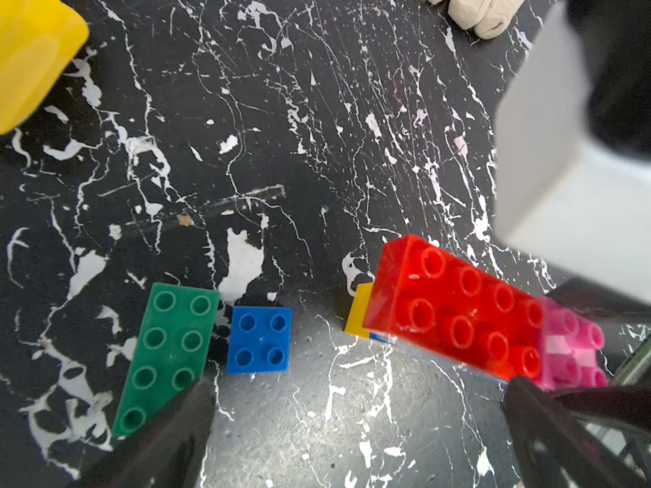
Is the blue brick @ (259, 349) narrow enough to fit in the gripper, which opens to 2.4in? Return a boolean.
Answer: True
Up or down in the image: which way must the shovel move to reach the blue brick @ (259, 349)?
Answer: down
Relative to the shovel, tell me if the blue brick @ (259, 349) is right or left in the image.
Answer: right
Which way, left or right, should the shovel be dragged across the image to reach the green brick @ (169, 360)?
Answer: right
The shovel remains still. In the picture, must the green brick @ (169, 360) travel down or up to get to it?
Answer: up
